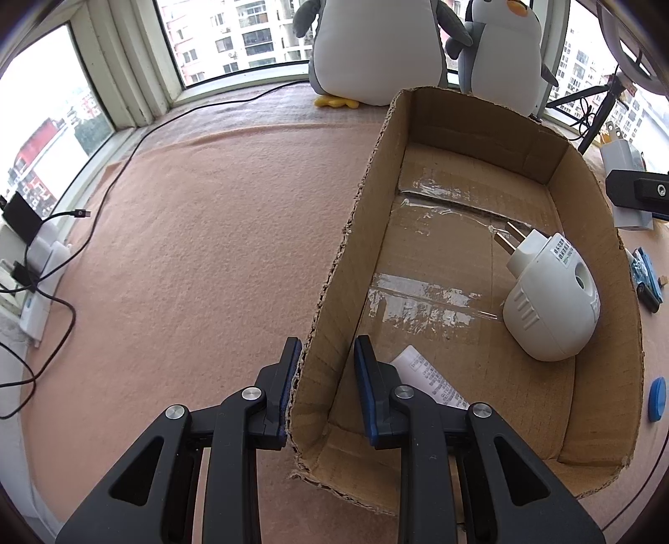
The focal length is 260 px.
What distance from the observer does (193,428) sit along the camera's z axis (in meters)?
0.063

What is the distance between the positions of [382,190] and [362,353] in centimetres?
9.0

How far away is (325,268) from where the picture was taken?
0.160 m

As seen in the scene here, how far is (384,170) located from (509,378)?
0.463 ft

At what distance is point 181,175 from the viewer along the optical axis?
22.7cm

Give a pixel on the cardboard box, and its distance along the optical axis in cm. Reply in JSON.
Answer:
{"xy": [334, 293], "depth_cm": 9.2}

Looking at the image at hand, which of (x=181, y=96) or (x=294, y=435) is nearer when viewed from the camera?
(x=294, y=435)

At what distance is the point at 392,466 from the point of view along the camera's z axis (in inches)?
3.92

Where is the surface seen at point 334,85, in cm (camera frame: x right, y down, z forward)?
(0.6, -23.3, 24.8)

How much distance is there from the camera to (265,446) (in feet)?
0.218

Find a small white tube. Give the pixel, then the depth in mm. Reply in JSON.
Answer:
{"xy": [426, 376], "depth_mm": 102}

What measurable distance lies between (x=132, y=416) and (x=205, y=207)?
177mm

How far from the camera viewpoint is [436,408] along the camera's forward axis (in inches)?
2.72

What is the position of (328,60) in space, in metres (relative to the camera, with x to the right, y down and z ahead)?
(-0.001, -0.254, 0.221)

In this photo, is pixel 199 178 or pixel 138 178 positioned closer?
pixel 199 178

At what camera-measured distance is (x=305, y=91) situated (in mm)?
308

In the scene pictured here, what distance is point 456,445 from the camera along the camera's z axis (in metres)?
0.064

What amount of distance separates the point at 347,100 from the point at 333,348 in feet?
0.978

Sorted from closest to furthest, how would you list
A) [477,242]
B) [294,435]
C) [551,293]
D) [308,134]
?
[294,435] < [551,293] < [477,242] < [308,134]
